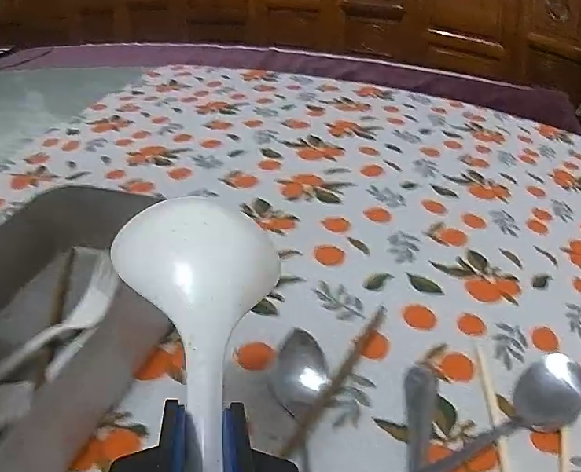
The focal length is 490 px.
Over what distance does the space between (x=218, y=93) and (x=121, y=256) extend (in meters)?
0.51

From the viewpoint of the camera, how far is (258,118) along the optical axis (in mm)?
543

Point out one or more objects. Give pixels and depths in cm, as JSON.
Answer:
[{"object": "white ladle", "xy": [199, 272], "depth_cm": 14.0}]

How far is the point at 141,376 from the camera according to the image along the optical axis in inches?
9.66

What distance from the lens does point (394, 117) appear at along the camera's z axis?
559mm

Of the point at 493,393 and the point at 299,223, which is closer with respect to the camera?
the point at 493,393

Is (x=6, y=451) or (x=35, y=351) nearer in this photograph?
(x=6, y=451)

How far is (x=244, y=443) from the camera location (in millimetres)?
97

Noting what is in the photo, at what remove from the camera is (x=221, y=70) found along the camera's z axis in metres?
0.71

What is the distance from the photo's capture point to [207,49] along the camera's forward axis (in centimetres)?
127.2

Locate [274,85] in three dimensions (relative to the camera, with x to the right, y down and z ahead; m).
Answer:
(-0.016, -0.205, 0.642)

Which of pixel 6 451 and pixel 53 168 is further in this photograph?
pixel 53 168

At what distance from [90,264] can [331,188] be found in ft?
0.68

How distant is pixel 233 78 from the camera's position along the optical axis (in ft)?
2.21

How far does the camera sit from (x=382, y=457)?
0.21 meters

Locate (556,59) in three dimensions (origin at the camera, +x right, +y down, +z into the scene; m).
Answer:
(0.691, -0.463, 1.047)

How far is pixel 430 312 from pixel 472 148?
27.5 cm

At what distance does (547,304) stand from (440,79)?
890 millimetres
